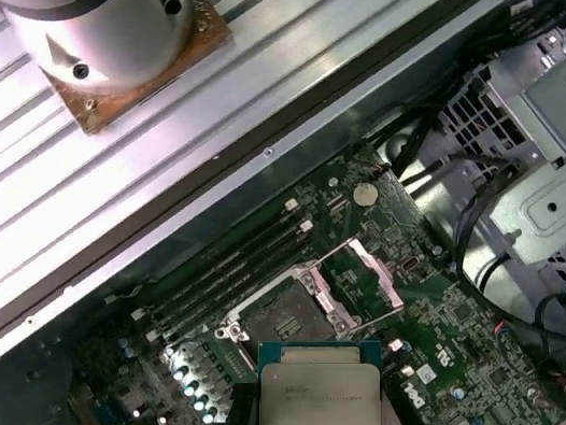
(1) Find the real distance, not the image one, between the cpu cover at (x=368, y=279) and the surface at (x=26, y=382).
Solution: 24.5 cm.
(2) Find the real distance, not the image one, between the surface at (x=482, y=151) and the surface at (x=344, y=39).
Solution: 15.7 cm.
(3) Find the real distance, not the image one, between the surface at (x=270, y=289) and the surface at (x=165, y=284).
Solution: 8.6 cm.
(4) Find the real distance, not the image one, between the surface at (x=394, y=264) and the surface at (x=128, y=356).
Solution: 22.5 cm.
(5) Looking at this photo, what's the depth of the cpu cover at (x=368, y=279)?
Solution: 34.2 cm.
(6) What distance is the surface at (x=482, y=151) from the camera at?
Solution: 33.4 cm.
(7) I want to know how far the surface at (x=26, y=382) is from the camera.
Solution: 25.3 cm.
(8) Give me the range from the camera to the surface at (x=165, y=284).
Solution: 34.7 cm.
